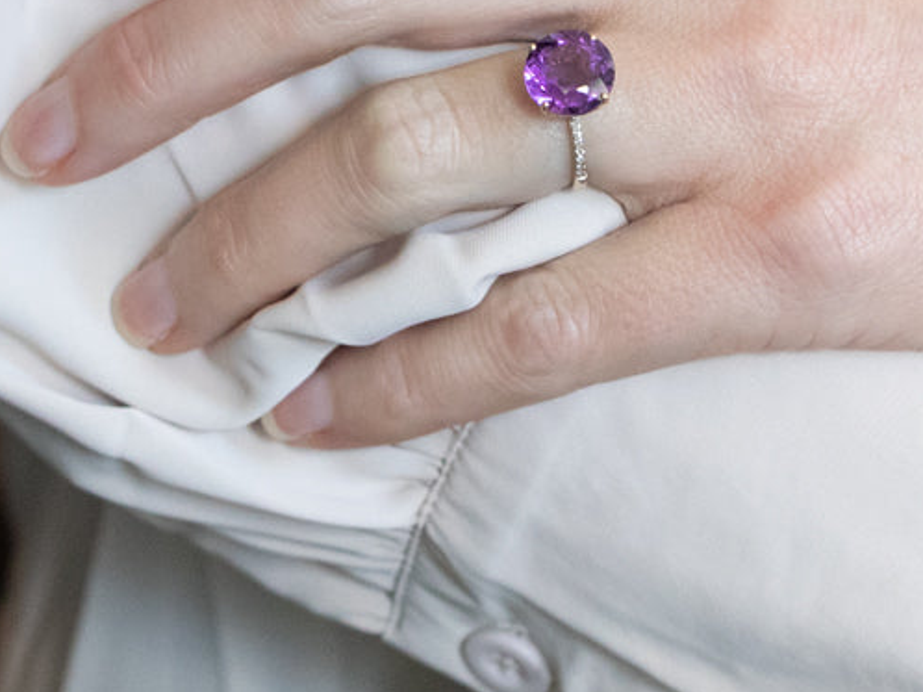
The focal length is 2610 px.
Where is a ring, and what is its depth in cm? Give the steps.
Location: (569, 86)
Endpoints: (562, 32), (581, 188)
Apparent size = √((581 - 562)² + (188 - 32)²) = 157 px
Physical size ≈ 1.8 cm
Depth = focal length · physical size / apparent size = 2610 · 1.8 / 157 = 29.9 cm
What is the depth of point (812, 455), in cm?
31.4
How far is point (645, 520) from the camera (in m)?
0.32
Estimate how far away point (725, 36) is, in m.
0.30
